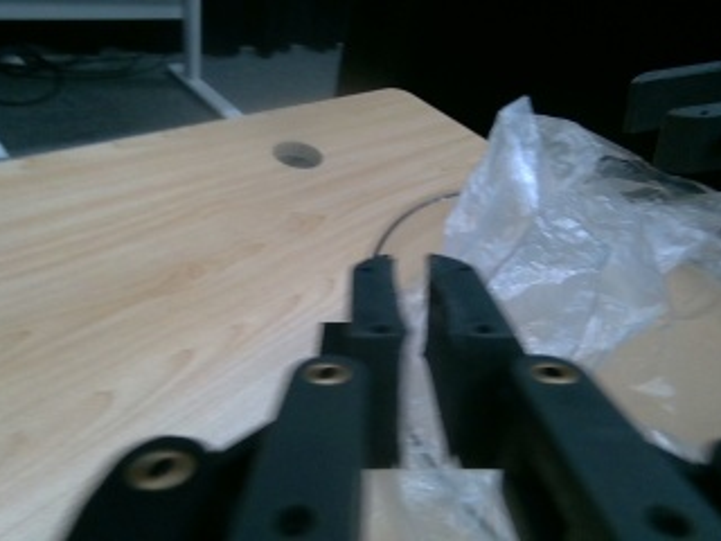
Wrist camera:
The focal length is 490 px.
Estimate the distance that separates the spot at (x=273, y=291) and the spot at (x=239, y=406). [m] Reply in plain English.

distance from the spot at (x=273, y=291) to the spot at (x=239, y=406) is roughly 0.094 meters

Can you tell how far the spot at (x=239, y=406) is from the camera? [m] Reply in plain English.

From where the picture was taken, the spot at (x=239, y=406) is about 0.279 meters away.

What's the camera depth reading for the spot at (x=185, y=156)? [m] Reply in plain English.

Seen from the camera, the spot at (x=185, y=156) lies at a depth of 0.444 meters.

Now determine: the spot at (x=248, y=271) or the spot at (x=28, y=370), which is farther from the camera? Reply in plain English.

When the spot at (x=248, y=271) and the spot at (x=28, y=370) are compared by camera distance, the farther is the spot at (x=248, y=271).

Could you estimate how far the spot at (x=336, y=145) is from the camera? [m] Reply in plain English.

Measured from the camera, the spot at (x=336, y=145) is 0.524 meters away.

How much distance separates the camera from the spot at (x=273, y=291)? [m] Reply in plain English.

From the viewpoint of this photo, the spot at (x=273, y=291) is 0.349 meters away.

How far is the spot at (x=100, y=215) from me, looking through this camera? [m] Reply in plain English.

The z-distance from the camera to the spot at (x=100, y=215) is 0.364 meters.

